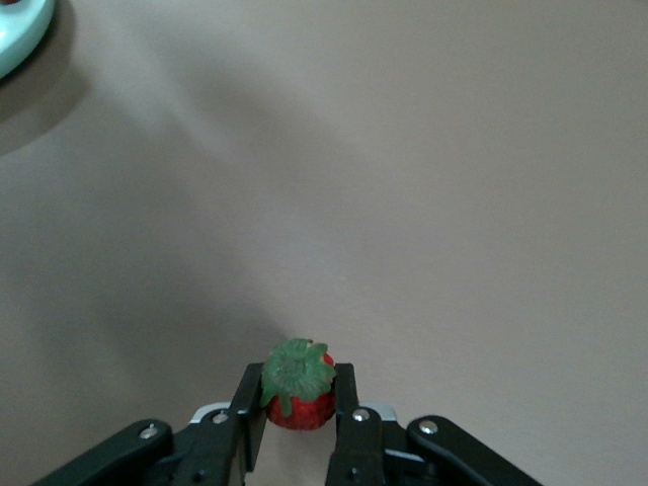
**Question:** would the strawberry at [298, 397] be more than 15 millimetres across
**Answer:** Yes.

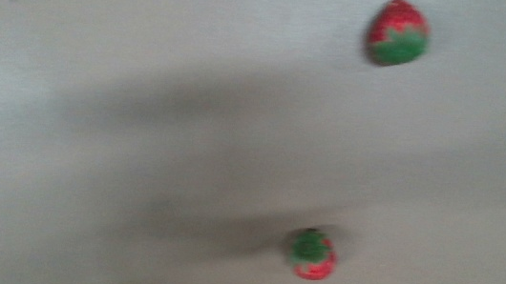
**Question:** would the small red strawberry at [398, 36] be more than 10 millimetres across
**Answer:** Yes.

